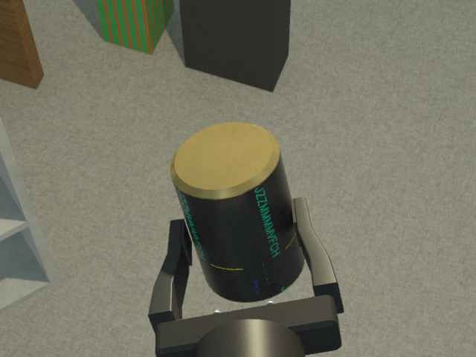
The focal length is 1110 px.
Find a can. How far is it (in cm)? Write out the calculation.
Position in the image: (239, 210)
Edges: (189, 229), (290, 195)
Span in the image = sqrt((290 - 189)^2 + (229 - 195)^2) = 107 px
Physical span ≈ 7.1 cm
Depth = focal length * physical span / span in the image = 1110 * 7.1 / 107 = 73.7 cm
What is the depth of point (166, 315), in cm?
69.9
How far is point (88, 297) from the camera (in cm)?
201.2
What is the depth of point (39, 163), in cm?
215.5
